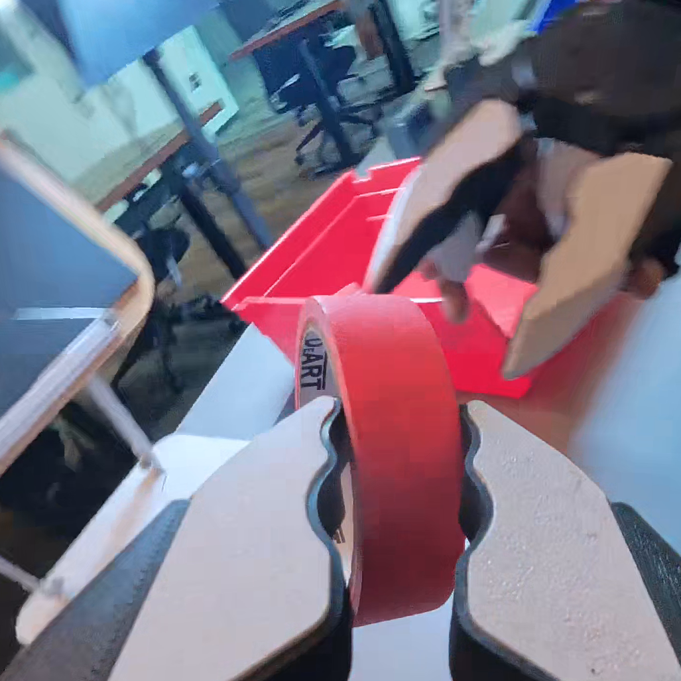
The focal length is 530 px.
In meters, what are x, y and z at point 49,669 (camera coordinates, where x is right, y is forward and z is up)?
(-0.035, 0.064, -0.041)

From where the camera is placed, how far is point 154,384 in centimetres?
248.7

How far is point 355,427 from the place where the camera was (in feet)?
0.372

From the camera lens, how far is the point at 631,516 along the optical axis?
81 mm

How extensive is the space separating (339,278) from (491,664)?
56.2 centimetres

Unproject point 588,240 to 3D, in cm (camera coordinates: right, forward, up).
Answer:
(8.9, 18.9, 3.3)

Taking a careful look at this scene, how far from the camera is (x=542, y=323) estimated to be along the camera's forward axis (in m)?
0.183

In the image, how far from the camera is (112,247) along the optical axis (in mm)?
474

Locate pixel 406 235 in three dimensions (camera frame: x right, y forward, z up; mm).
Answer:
(28, 218, 37)

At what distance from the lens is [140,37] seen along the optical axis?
0.648m

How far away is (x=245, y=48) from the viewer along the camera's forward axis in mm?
3376

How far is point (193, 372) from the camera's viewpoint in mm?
2399

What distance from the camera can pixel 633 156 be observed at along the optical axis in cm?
19.8
